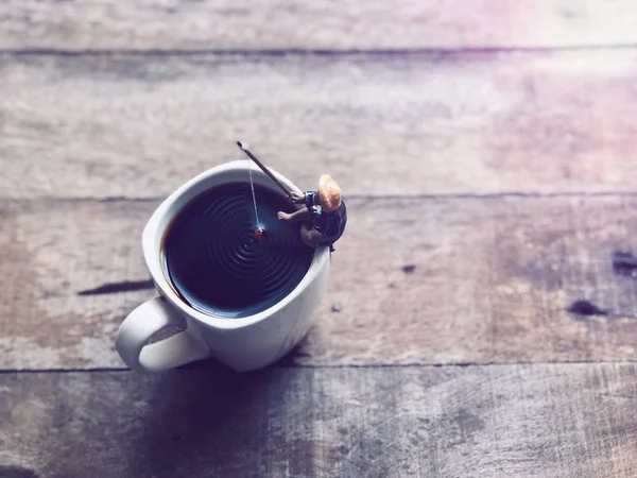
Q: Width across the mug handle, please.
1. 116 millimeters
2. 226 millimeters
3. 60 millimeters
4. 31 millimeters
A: 4. 31 millimeters
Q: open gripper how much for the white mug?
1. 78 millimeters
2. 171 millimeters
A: 1. 78 millimeters
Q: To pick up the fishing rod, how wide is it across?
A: 2 millimeters.
